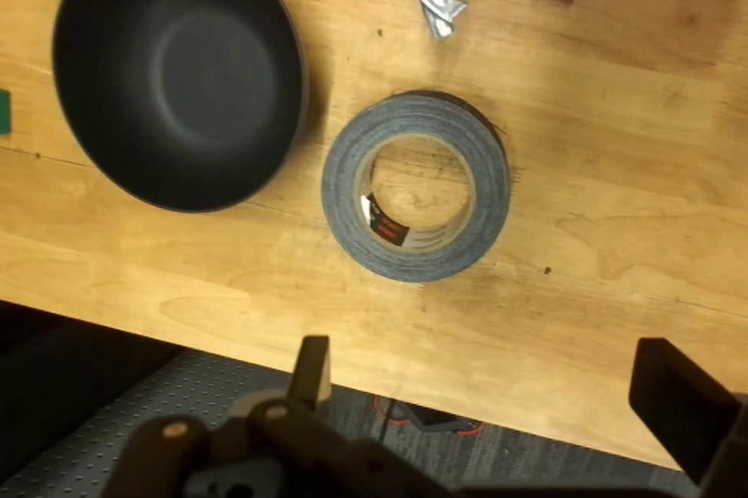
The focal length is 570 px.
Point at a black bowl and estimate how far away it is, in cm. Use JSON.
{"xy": [175, 99], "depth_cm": 42.6}
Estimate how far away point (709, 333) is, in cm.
43.2
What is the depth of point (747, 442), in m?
0.101
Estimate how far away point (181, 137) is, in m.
0.433
